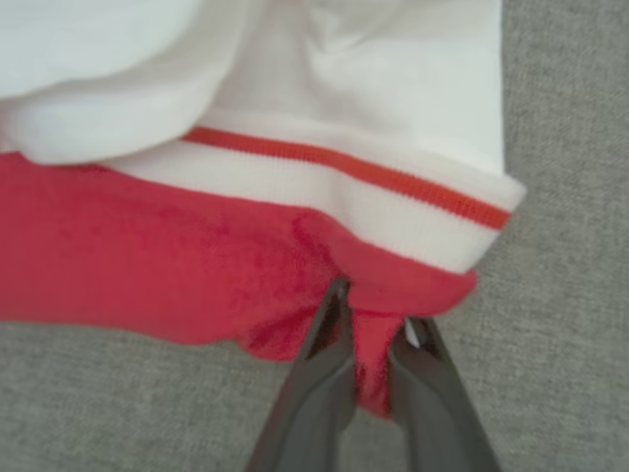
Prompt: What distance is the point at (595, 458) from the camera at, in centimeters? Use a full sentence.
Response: Seen from the camera, the point at (595, 458) lies at a depth of 9.5 centimeters.

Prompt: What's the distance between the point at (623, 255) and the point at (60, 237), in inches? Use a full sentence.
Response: In the real scene, the point at (623, 255) and the point at (60, 237) are separated by 4.8 inches, point to point.

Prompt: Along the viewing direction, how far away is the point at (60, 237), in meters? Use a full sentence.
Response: Seen from the camera, the point at (60, 237) lies at a depth of 0.100 meters.

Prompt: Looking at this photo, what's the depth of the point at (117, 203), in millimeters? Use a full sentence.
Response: The camera is separated from the point at (117, 203) by 100 millimeters.

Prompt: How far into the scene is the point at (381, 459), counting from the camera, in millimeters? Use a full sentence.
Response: From where the picture was taken, the point at (381, 459) is about 97 millimeters away.

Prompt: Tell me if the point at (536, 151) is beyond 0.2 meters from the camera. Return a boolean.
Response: False

